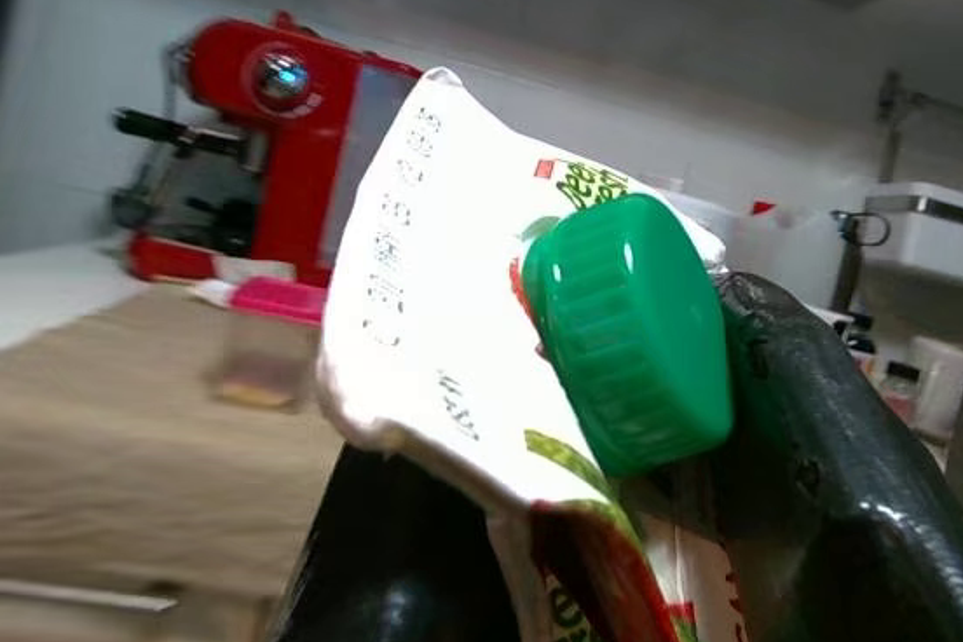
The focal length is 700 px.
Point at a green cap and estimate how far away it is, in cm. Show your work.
Position in the image: (618, 288)
Opposite edges: (588, 210), (682, 455)
Span in the image = sqrt((682 - 588)^2 + (455 - 210)^2) = 262 px
True span: about 2.6 cm
Distance = focal length * true span / span in the image = 700 * 2.6 / 262 = 6.9 cm
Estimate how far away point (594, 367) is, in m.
0.065
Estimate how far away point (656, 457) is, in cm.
6.6
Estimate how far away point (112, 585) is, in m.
0.369
